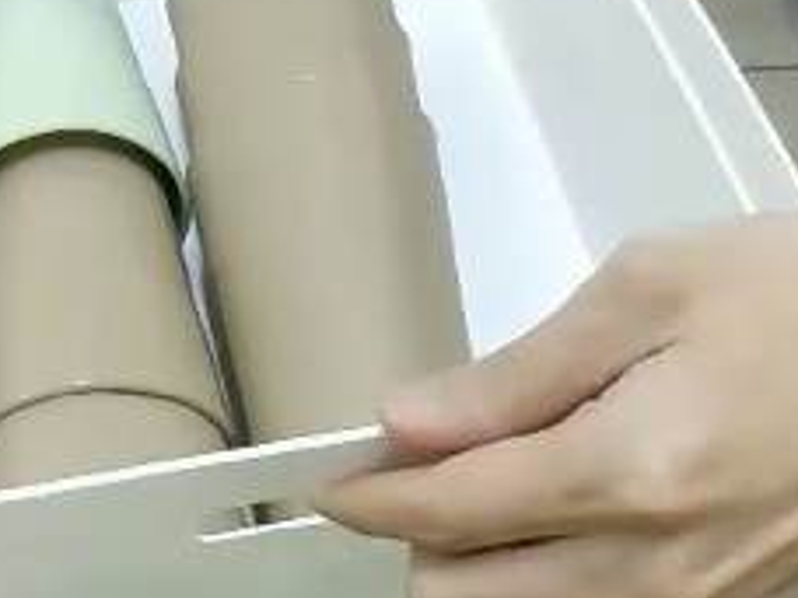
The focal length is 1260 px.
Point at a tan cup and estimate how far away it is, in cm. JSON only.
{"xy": [320, 197], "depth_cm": 37.1}
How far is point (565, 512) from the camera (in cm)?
26.2
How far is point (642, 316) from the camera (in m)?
0.26
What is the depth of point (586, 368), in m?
0.27
